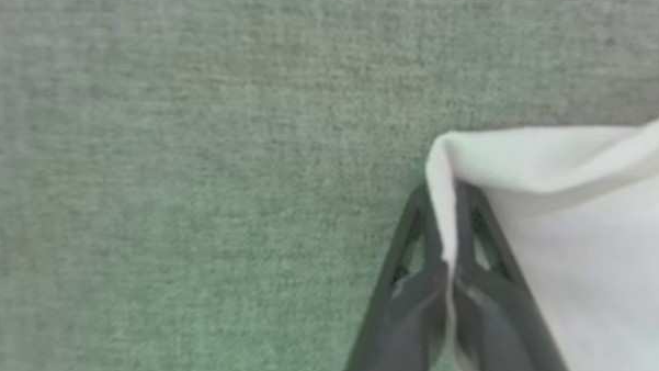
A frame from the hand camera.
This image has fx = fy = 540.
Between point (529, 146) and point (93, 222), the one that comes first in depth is point (529, 146).
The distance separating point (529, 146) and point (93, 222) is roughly 2.9 in.
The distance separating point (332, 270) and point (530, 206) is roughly 1.4 in.
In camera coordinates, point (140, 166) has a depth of 3.9 in.
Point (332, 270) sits 3.8 in from the camera.
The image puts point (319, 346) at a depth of 4.0 in.
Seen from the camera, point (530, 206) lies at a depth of 3.3 in.
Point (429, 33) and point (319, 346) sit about 2.3 in from each other.
